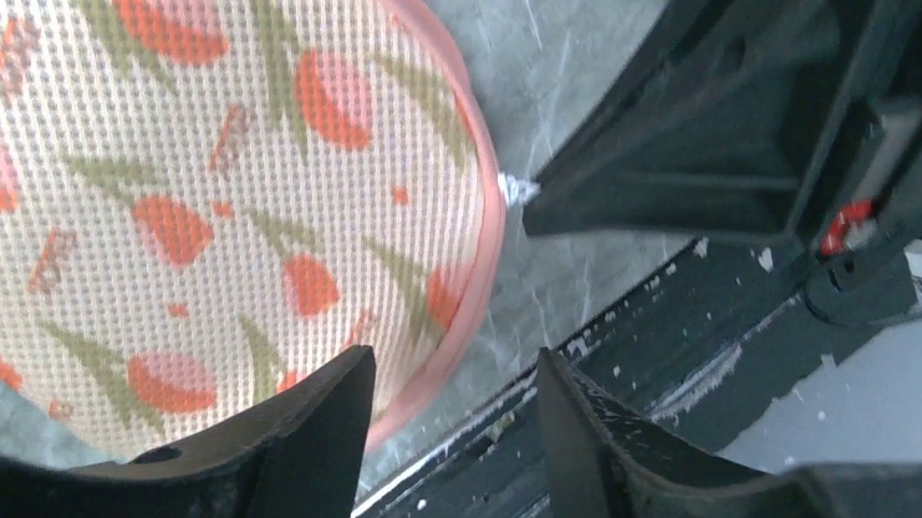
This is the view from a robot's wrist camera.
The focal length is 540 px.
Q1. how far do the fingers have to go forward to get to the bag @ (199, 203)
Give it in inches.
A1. Approx. 1.7 inches.

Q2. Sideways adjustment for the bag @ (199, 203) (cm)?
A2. 7.8 centimetres left, roughly.

